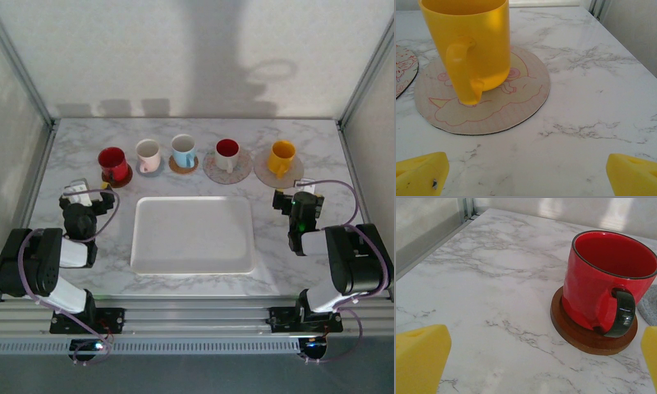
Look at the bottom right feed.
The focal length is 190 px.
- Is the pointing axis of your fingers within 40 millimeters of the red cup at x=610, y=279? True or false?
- False
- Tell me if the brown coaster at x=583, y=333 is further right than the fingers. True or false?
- True
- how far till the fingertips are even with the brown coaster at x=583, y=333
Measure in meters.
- Approx. 0.085 meters
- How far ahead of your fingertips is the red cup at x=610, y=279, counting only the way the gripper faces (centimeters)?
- Approx. 7.2 centimeters
